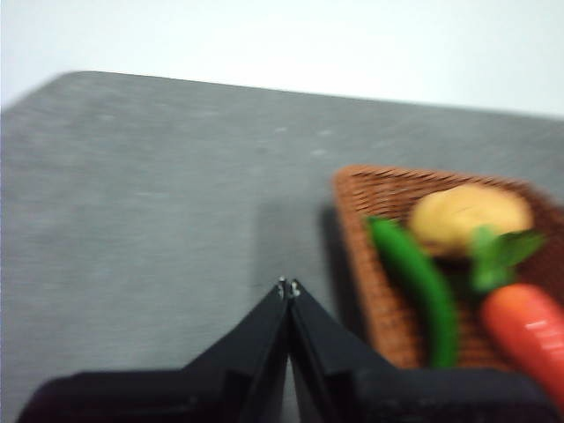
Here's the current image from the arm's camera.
The depth of the brown wicker basket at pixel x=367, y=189 is 356 mm.
From the end effector fingertips to the green vegetable at pixel x=419, y=278 it is 172 mm.
From the fingertips, the distance to the rounded yellow-brown potato comes to 215 mm.
Seen from the wrist camera, the carrot is offset from the fingertips by 146 mm to the right.
The TCP must translate sideways to align with the brown wicker basket, by 70 mm to the right.
